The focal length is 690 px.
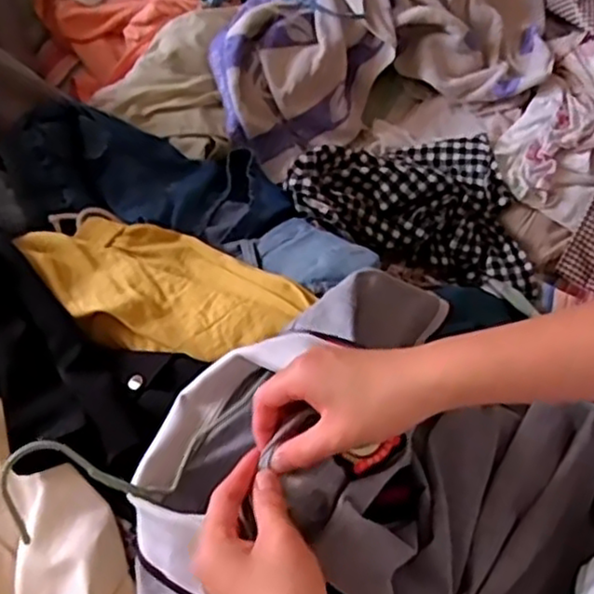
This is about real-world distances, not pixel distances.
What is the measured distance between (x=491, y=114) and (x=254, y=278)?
492 mm

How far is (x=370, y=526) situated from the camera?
45.1 cm

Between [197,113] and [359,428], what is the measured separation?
1.882 ft

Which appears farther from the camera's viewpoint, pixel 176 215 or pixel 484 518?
pixel 176 215

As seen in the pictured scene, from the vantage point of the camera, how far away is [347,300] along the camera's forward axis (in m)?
0.543

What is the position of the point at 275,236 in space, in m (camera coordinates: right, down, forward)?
(-0.022, -0.063, 0.712)

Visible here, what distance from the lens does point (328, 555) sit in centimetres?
47.6

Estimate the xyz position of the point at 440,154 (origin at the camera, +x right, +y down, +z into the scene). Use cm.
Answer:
(19.3, -19.2, 89.6)

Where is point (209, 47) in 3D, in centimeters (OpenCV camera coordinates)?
(-11.4, -32.9, 88.7)

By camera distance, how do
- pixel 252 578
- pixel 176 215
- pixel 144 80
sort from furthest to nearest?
pixel 144 80 > pixel 176 215 > pixel 252 578

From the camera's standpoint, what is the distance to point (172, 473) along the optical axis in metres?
0.522

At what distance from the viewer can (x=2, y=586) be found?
22.18 inches

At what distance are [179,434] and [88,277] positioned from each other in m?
0.195

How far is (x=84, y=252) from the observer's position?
2.173ft

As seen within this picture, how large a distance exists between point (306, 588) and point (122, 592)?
229 mm

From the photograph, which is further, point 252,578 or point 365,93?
point 365,93

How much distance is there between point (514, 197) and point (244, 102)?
369mm

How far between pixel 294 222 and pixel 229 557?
38.8 cm

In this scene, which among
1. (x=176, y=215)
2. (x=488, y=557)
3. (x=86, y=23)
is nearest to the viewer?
(x=488, y=557)

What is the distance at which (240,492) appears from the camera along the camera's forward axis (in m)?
0.432

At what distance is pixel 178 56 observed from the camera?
0.870m

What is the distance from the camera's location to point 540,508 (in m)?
0.549

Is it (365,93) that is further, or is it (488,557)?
(365,93)
